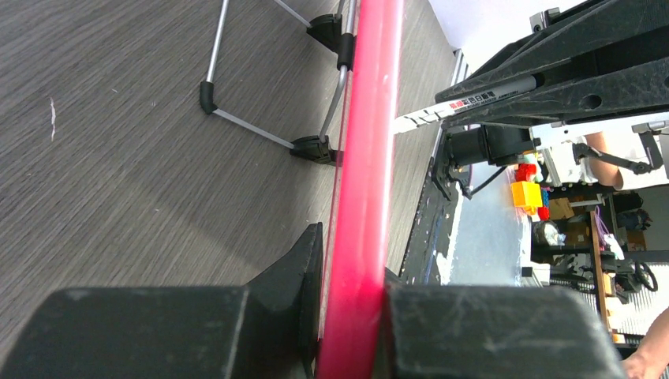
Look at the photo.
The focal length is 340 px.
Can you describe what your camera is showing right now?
A long, glossy rod runs up from between dark gripper fingers, with a thin metal folding stand on a wood-grain surface behind it, another black gripper holding a white pen-like object, and a cluttered room with people partly visible on the right.

Could you check if point column 644, row 207 is closer to the camera than 1 m? Return a boolean.
false

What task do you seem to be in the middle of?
Handling a long rod-shaped object

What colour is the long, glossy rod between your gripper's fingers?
It is a bright pinkish red.

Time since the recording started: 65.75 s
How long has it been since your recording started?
It has been 65.75 seconds since the recording started.

